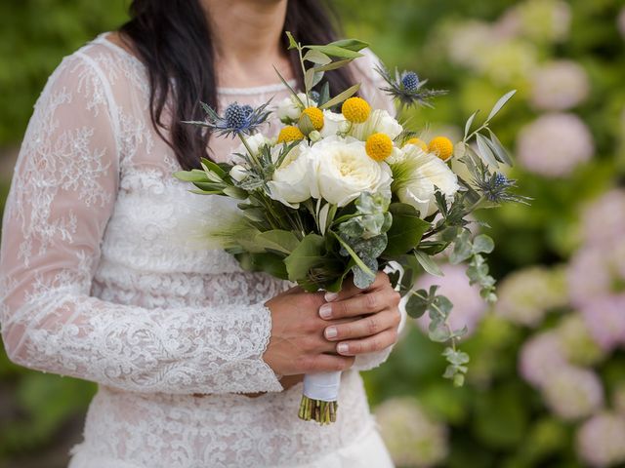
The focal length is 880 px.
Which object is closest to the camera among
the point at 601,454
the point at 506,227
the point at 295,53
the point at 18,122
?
the point at 295,53

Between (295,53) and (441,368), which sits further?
(441,368)

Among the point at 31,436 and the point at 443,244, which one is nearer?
the point at 443,244

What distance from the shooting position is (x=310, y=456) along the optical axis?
1.77m

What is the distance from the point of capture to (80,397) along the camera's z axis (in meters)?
4.04

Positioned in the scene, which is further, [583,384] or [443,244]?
[583,384]

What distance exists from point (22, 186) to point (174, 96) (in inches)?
13.0

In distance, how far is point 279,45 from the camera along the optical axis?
197cm

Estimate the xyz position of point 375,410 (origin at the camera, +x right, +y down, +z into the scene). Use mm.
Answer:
(243, 685, 3412)

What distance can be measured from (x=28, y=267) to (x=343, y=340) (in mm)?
567

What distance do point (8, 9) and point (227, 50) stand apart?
9.50 ft

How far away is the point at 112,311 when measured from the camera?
1.58 m

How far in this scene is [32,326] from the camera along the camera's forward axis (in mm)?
1559

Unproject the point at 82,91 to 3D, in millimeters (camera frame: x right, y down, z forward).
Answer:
(-408, -254, 1566)

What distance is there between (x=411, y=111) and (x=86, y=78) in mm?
641

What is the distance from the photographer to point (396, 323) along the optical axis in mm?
1618

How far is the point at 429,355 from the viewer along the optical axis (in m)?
3.41

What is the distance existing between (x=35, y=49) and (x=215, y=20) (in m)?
2.85

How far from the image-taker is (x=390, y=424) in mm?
3248

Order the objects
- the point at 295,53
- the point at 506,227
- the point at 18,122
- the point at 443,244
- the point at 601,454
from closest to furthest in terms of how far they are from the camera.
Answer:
the point at 443,244 → the point at 295,53 → the point at 601,454 → the point at 506,227 → the point at 18,122

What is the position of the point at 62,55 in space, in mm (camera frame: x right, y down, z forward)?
(-1252, -899, 4434)

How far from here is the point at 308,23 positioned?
2.06 meters

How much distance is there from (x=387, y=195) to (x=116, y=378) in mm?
597
